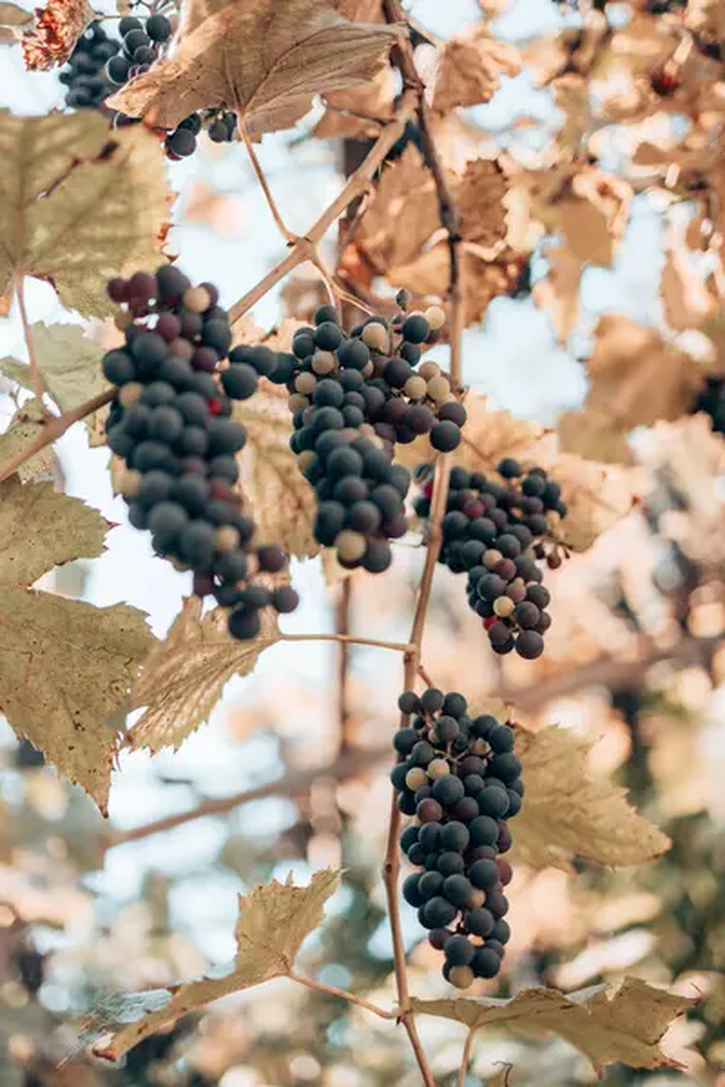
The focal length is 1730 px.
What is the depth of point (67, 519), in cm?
78.9
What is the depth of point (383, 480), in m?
0.634
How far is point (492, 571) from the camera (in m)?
0.844
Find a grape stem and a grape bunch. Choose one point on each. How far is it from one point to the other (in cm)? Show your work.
Grape stem: at (332, 211), depth ≈ 73.2 cm
Grape bunch: at (191, 439), depth ≈ 60.3 cm
Difference in the image plane ≈ 11.5 cm
Depth difference = 73.2 − 60.3 = 12.9 cm
Straight-line distance = √(difference in the image plane² + depth difference²) = √(11.5² + 12.9²) = 17.3 cm
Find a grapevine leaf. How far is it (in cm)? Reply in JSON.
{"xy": [582, 1019], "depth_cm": 78.7}
